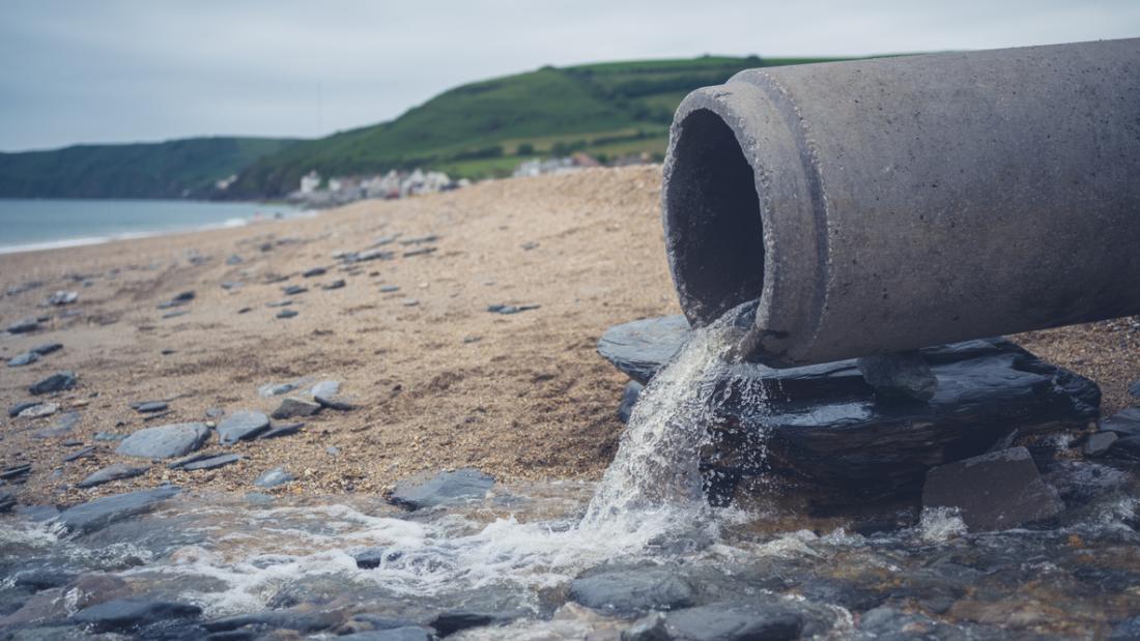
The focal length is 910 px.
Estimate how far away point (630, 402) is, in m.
5.79
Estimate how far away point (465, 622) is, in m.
3.55
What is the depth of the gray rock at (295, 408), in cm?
648.4
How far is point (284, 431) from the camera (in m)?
6.16
